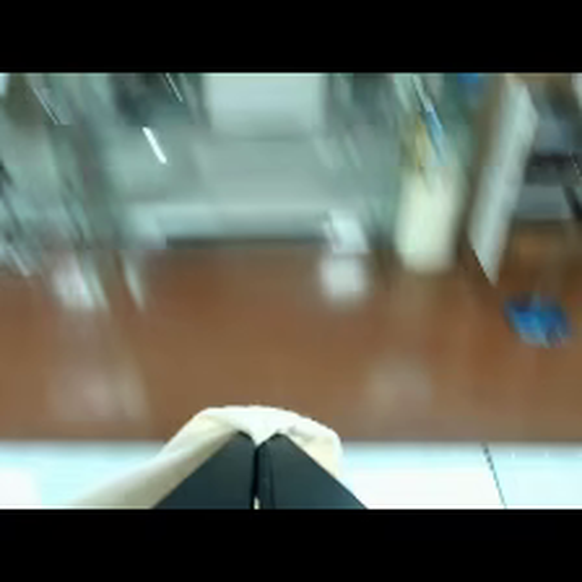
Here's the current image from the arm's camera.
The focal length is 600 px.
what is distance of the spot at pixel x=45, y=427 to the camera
The range from the camera to the spot at pixel x=45, y=427 is 94.3 cm.
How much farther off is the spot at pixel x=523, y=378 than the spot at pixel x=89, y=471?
The depth of the spot at pixel x=523, y=378 exceeds that of the spot at pixel x=89, y=471 by 13.3 cm.
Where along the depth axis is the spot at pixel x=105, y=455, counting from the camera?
In this image, the depth of the spot at pixel x=105, y=455 is roughly 89.0 cm.
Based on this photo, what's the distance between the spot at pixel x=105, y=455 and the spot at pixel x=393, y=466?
From the spot at pixel x=105, y=455 to the spot at pixel x=393, y=466 it is 42.5 cm.
